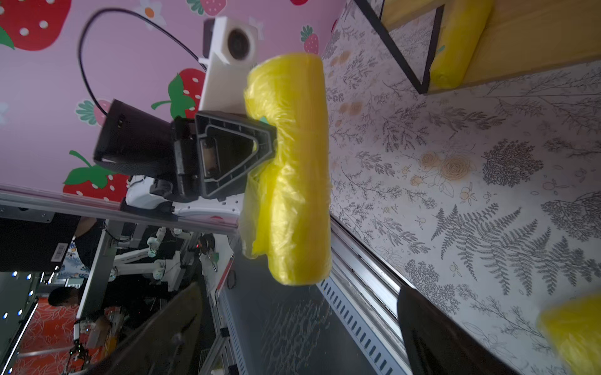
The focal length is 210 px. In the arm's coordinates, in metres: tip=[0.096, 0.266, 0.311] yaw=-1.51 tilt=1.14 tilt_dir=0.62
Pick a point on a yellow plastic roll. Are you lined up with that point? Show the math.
Yellow plastic roll: pixel (285, 219)
Spot straight below the gripper: (474, 291)
Error right in the image ~ -0.019 m
Error up in the image ~ 0.041 m
Image right, in the arm's axes = (cos(yaw), sin(yaw)) = (cos(-1.51), sin(-1.51)) = (0.061, -0.998)
Image up, in the arm's axes = (-sin(yaw), cos(yaw)) = (0.998, 0.061)
Move = error right * image right + error up * image up = -0.019 * (0.061, -0.998) + 0.041 * (0.998, 0.061) = (0.040, 0.021) m
Goal = tip + move = (0.096, 0.266) + (0.040, 0.021) = (0.136, 0.287) m
Length of the move = sqrt(0.040**2 + 0.021**2) = 0.045 m
Lined up (within 0.02 m)? 0.045 >= 0.02, so no
